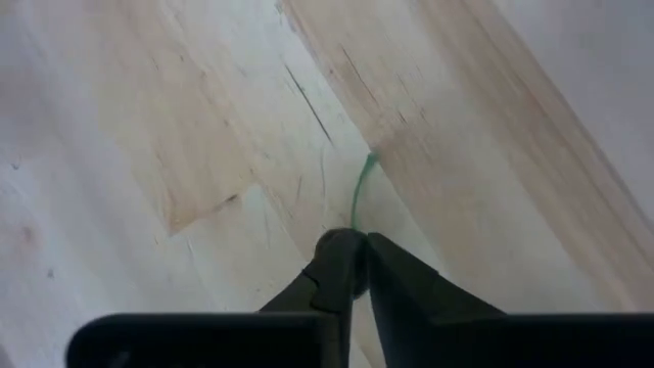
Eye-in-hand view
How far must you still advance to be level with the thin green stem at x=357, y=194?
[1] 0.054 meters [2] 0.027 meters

[2] 0.027 meters

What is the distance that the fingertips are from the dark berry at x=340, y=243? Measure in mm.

17 millimeters.

